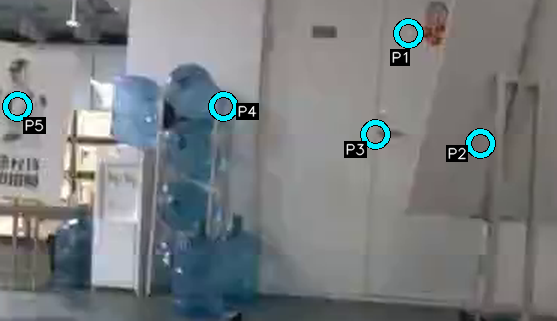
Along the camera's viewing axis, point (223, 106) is 11 ft out.
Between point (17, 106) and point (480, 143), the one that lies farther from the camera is point (17, 106).
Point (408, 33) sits 10 ft from the camera.
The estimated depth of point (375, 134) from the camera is 10 ft.
